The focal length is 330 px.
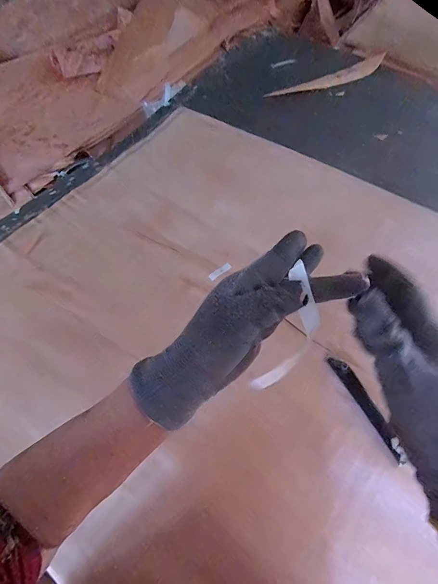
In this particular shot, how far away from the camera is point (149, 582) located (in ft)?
1.357

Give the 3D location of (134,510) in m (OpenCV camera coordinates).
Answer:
(-0.114, 0.294, 0.441)

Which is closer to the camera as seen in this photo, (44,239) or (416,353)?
(416,353)

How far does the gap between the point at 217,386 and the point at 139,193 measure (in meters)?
0.583

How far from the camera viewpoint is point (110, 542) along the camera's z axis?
42.7 cm

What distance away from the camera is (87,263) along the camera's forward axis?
637 mm

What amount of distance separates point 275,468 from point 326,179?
1.784 ft

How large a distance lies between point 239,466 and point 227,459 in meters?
0.019

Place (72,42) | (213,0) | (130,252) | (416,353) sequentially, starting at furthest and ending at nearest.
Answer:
1. (213,0)
2. (72,42)
3. (130,252)
4. (416,353)

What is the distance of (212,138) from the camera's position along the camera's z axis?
77.7 cm

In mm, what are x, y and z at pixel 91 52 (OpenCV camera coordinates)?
(-667, -1255, 1719)

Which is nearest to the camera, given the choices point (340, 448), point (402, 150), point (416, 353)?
point (416, 353)

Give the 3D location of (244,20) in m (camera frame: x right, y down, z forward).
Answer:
(0.147, -1.583, 1.915)

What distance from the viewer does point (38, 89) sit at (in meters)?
1.705

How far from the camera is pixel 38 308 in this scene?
600 millimetres

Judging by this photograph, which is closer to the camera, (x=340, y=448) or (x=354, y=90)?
(x=340, y=448)

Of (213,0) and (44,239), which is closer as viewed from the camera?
(44,239)

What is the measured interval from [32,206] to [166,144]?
13.35 inches

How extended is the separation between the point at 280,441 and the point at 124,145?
2.506ft

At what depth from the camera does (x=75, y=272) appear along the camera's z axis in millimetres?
630

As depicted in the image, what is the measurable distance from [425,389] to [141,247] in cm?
55.3

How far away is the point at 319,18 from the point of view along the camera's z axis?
83.74 inches

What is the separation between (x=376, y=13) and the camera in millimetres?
1873
